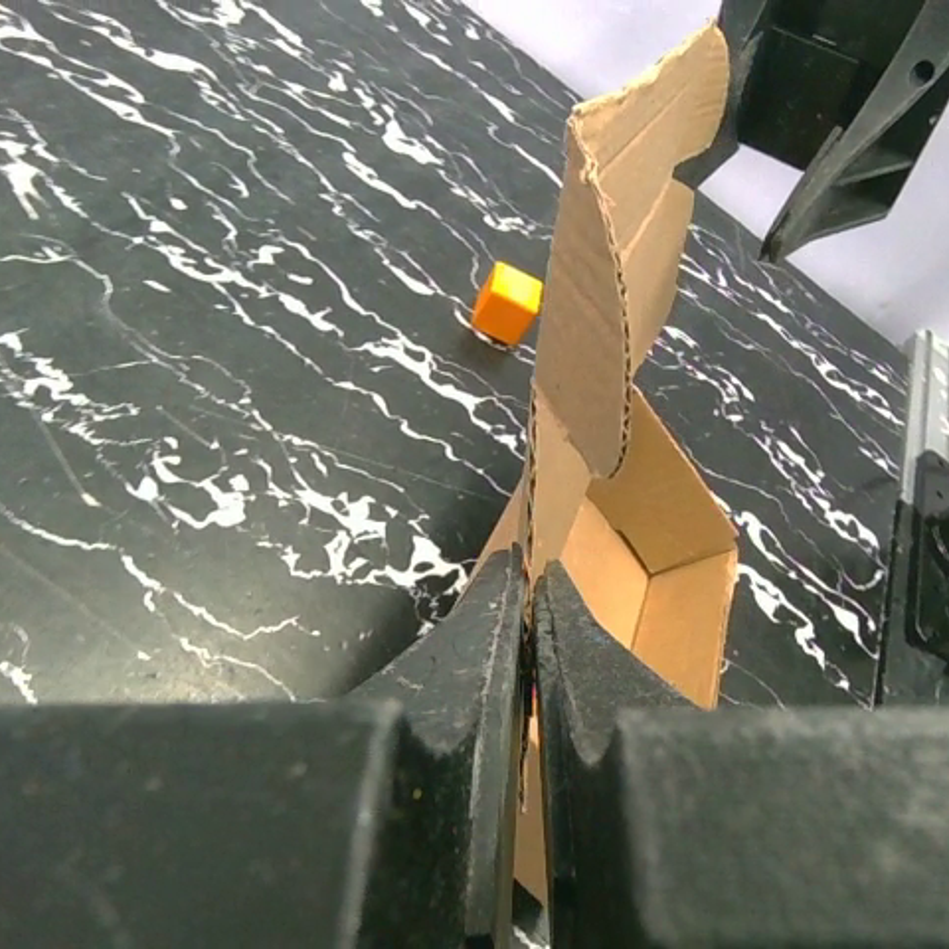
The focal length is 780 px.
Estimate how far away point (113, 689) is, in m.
0.25
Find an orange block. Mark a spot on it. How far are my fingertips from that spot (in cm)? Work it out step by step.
Where the fingertips would meet: at (528, 578), depth: about 14.9 cm
Orange block: at (509, 301), depth: about 41.6 cm
Ahead = object depth - fingertip depth = 41.6 - 14.9 = 26.7 cm
Right of the fingertips: about -1.3 cm
Down from the fingertips: about -11.4 cm
Total distance = sqrt(ahead^2 + right^2 + down^2) = sqrt(26.7^2 + (-1.3)^2 + (-11.4)^2) = 29.1 cm
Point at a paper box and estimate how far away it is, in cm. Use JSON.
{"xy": [611, 503], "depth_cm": 36.6}
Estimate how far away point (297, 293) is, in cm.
38.4
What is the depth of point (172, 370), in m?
0.33
